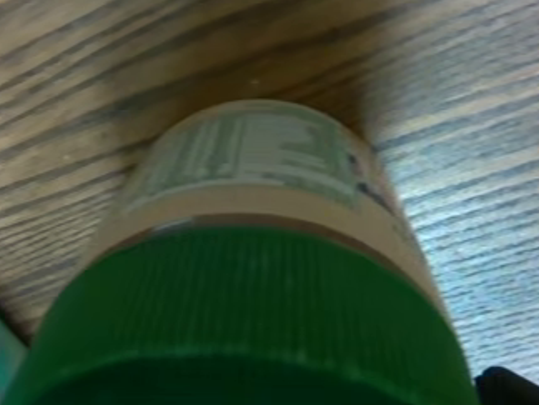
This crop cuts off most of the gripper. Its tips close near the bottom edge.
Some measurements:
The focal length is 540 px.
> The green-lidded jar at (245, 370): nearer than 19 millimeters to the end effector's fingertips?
No
